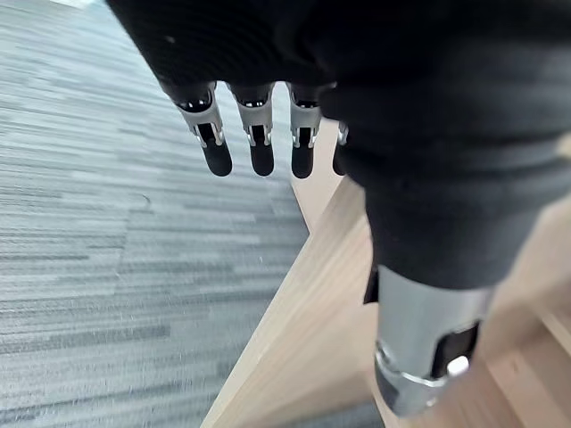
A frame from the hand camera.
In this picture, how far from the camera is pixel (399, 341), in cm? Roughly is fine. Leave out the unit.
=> 7
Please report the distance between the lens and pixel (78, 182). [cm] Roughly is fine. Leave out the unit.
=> 83
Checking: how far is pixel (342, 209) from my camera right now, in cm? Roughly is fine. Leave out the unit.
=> 14
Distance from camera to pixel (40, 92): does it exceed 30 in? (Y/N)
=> Y
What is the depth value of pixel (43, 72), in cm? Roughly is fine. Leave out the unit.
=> 118
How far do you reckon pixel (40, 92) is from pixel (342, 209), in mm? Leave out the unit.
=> 1486
